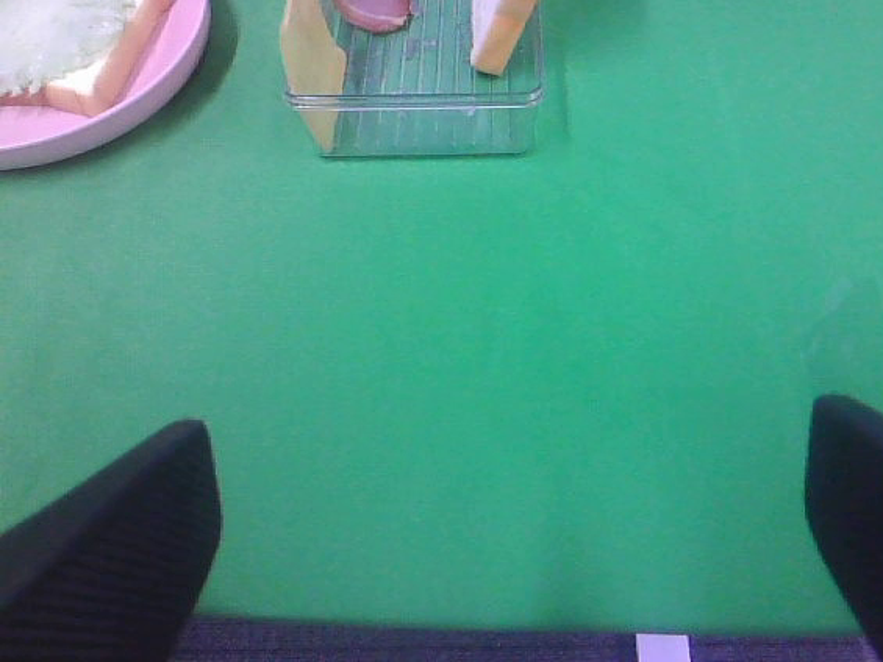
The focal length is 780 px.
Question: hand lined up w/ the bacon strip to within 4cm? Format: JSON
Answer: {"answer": false}

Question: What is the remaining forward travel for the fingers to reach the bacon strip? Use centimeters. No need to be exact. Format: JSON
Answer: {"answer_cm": 43}

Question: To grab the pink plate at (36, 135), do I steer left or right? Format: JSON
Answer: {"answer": "left"}

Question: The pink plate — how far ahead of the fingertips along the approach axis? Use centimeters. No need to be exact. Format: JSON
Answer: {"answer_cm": 34}

